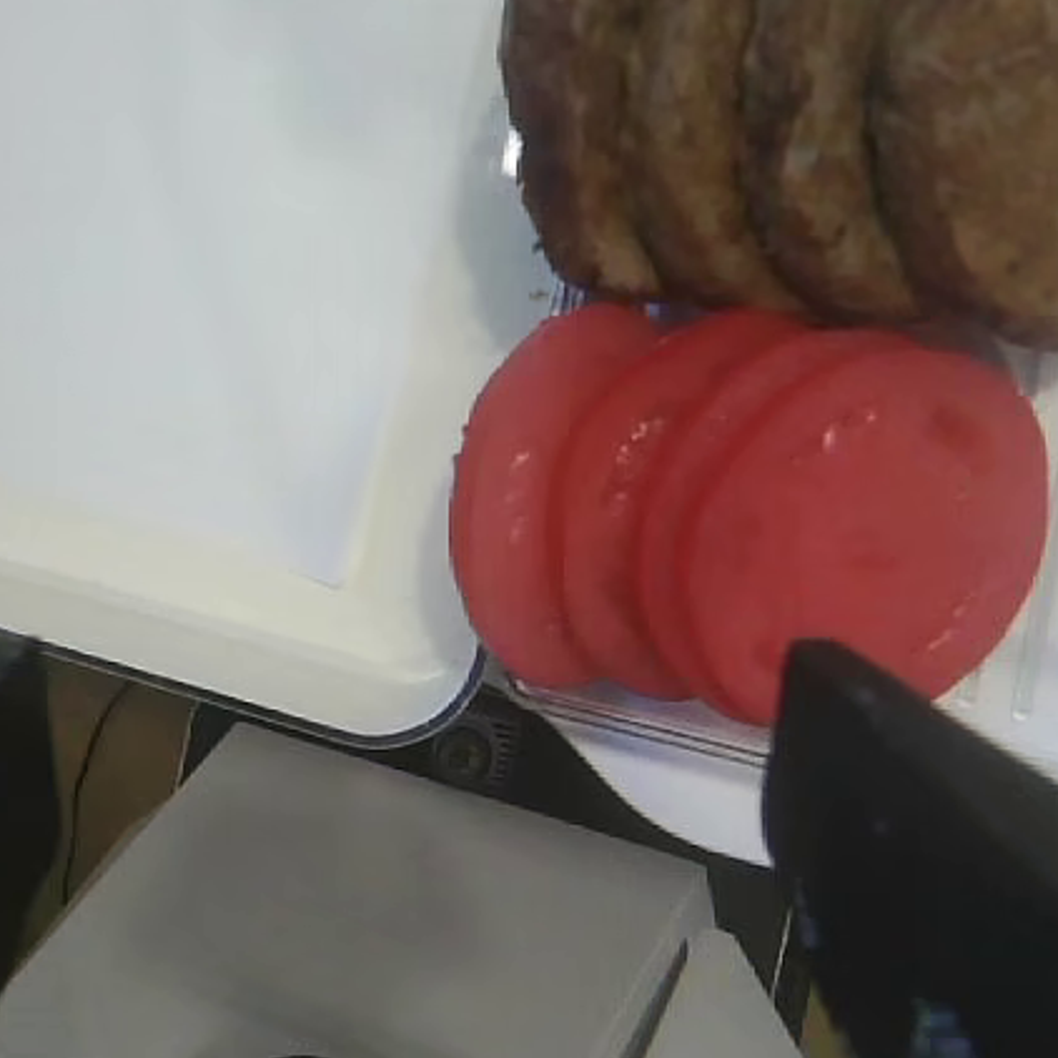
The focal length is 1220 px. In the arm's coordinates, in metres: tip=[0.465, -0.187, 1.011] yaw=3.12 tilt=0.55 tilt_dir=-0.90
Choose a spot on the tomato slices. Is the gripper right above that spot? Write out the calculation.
Tomato slices: at (760, 520)
Where the gripper would land: (642, 628)
Gap right in the image ≈ 0.023 m
Gap up in the image ≈ 0.020 m
Image right, in the arm's axes = (cos(yaw), sin(yaw)) = (cos(3.12), sin(3.12)) = (-1.000, 0.022)
Image up, in the arm's axes = (-sin(yaw), cos(yaw)) = (-0.022, -1.000)
Move = gap right · image right + gap up · image up = 0.023 · (-1.000, 0.022) + 0.020 · (-0.022, -1.000) = (-0.023, -0.019) m
Target = tip + move = (0.465, -0.187) + (-0.023, -0.019) = (0.442, -0.206) m
Distance to move = √((-0.023)² + (-0.019)²) = 0.030 m
Lined up (within 0.02 m)? 0.030 ≥ 0.02, so no
